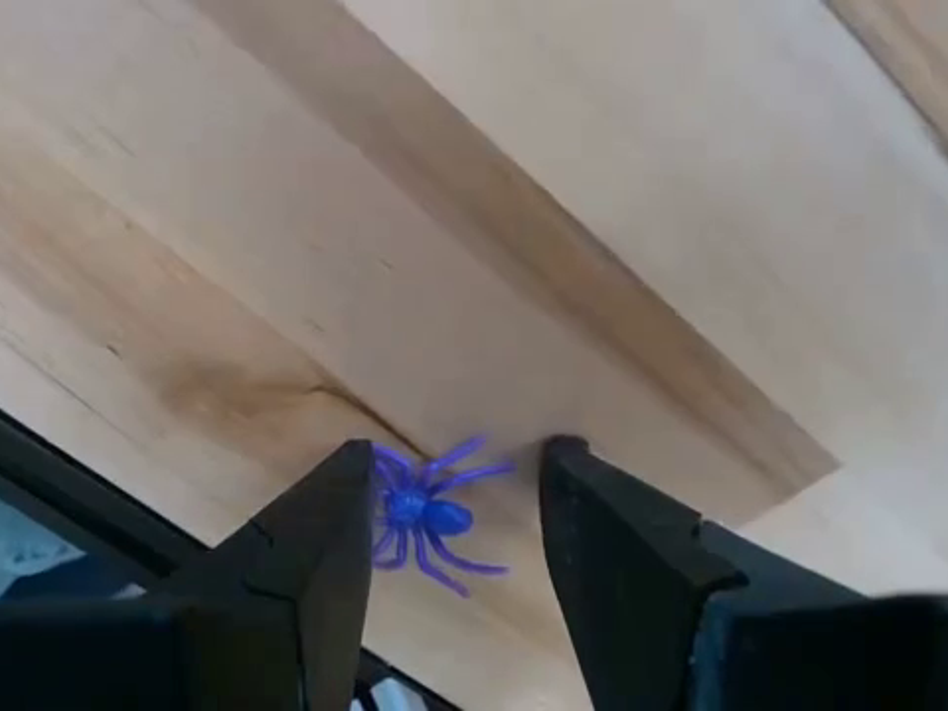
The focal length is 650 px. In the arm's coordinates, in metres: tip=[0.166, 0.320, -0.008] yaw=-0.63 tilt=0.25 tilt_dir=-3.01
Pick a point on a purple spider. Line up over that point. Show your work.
Purple spider: pixel (425, 516)
Spot straight below the gripper: (464, 465)
Gap right in the picture ≈ -0.006 m
Gap up in the picture ≈ -0.012 m
Picture right, in the arm's axes = (cos(yaw), sin(yaw)) = (cos(-0.63), sin(-0.63)) = (0.808, -0.589)
Picture up, in the arm's axes = (-sin(yaw), cos(yaw)) = (0.589, 0.808)
Move = gap right × picture right + gap up × picture up = -0.006 × (0.808, -0.589) + (-0.012) × (0.589, 0.808) = (-0.012, -0.006) m
Target = tip + move = (0.166, 0.320) + (-0.012, -0.006) = (0.154, 0.314) m
Distance to move = √((-0.012)² + (-0.006)²) = 0.013 m
Lined up already (within 0.02 m)? 0.013 < 0.02, so yes
